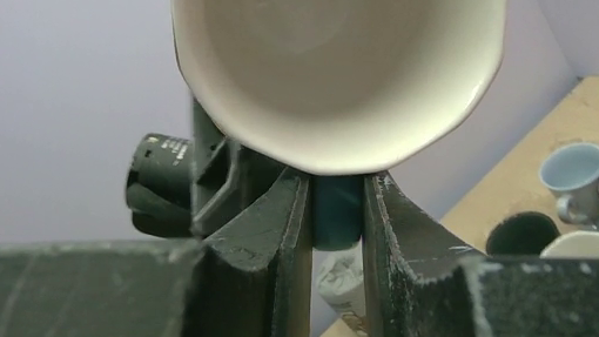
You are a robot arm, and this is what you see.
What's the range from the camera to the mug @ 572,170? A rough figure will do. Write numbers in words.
Sixty centimetres.
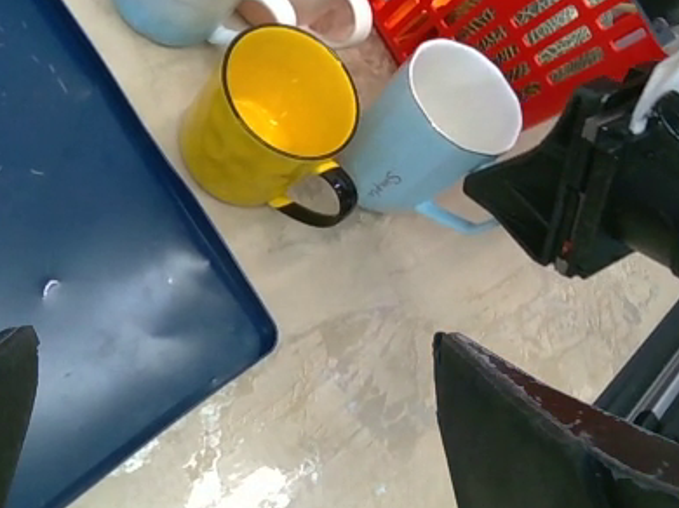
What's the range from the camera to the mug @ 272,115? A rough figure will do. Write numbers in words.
Forty-six centimetres.
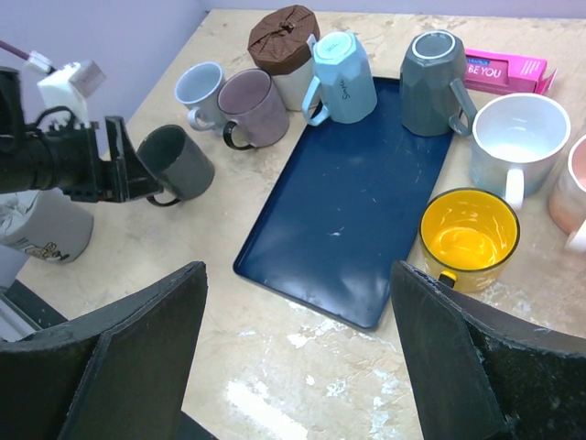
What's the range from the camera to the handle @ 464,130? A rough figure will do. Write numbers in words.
Forty-six centimetres.
